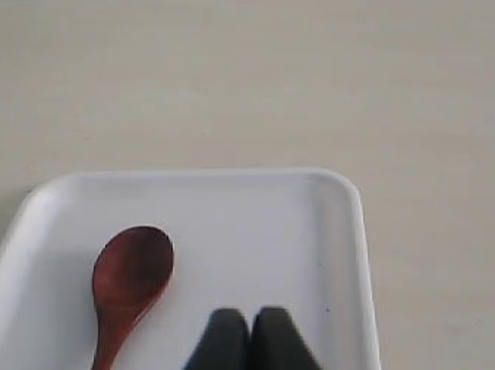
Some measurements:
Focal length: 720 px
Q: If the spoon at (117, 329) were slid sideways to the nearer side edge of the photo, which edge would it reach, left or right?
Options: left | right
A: left
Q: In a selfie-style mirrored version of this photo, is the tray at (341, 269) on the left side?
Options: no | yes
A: yes
